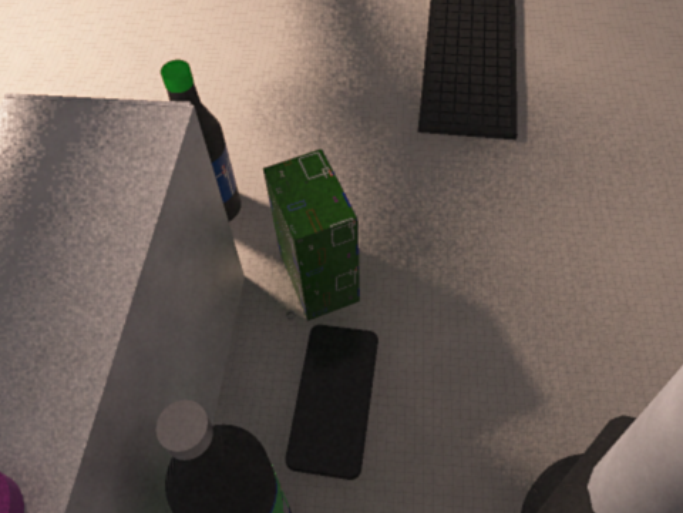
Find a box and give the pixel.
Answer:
(315, 232)

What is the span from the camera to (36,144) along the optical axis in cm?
54.4

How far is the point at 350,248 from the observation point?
26.68 inches

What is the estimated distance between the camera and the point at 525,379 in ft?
2.381

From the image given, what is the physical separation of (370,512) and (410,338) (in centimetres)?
18.3

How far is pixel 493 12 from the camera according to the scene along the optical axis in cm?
100.8

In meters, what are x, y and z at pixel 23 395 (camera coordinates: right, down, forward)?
(-0.200, 0.087, 0.433)

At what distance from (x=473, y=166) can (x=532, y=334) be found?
23.9 cm

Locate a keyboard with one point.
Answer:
(471, 42)

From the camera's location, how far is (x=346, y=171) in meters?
0.879

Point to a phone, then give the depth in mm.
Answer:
[333, 402], 712 mm

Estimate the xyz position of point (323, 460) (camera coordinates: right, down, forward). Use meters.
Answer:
(-0.017, 0.198, 0.682)

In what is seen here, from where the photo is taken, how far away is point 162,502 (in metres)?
0.572

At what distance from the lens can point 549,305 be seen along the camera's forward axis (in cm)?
76.9

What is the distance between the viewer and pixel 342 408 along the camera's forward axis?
0.708m
